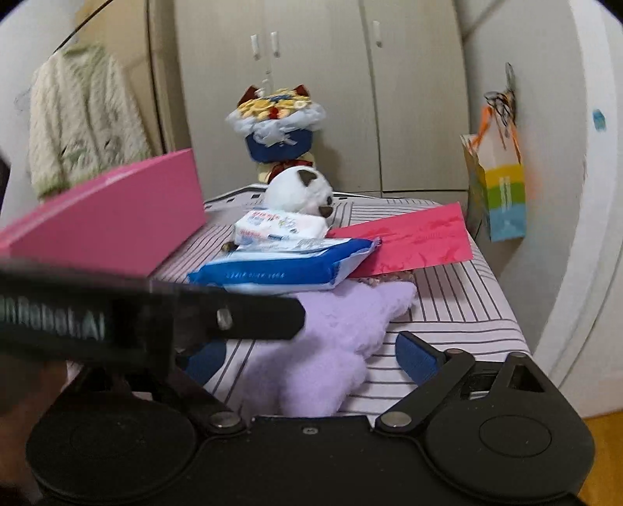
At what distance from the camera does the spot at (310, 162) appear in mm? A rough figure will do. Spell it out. eight hundred twenty-one millimetres
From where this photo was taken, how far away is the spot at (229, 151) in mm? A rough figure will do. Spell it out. one thousand eight millimetres
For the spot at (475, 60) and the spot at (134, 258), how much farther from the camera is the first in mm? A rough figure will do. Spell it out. four hundred thirty millimetres
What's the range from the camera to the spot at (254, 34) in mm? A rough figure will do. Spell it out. seven hundred seventy-one millimetres
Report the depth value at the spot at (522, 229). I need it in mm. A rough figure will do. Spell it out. five hundred sixty-seven millimetres
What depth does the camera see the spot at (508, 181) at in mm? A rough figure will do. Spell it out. five hundred eleven millimetres
